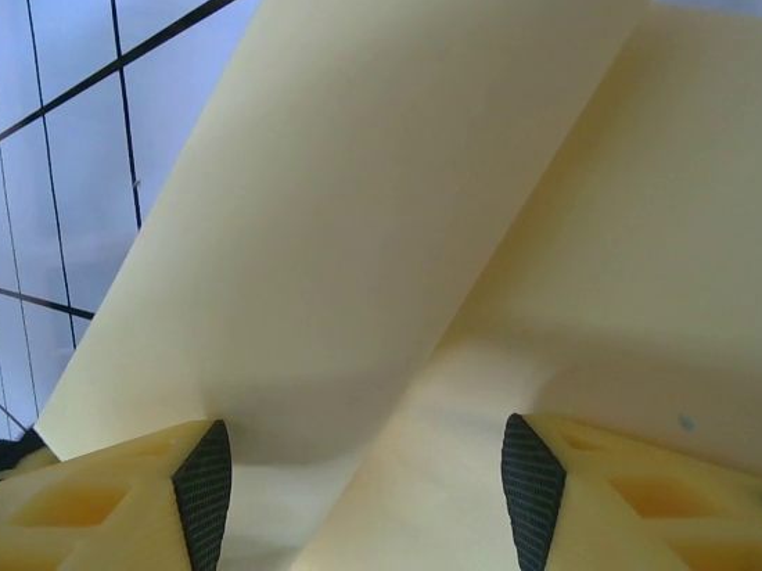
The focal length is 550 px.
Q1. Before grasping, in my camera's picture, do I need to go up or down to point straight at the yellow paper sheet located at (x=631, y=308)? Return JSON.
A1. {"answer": "up"}

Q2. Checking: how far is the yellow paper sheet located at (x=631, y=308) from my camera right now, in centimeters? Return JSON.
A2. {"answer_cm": 8.0}

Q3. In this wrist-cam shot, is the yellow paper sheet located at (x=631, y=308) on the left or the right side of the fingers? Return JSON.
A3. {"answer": "right"}

